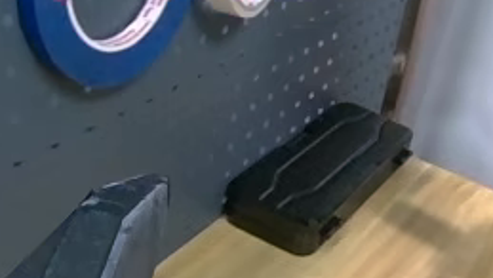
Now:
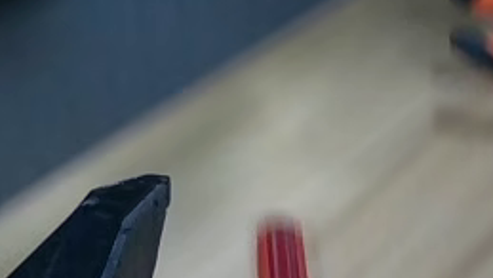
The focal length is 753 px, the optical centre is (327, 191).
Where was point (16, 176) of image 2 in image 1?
out of view
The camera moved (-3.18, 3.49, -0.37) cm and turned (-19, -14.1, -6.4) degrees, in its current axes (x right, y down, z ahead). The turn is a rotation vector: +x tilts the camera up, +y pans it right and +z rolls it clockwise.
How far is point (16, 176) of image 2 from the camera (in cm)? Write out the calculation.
In image 1: out of view, so can't triangulate
Estimated depth ≈ 35.1 cm
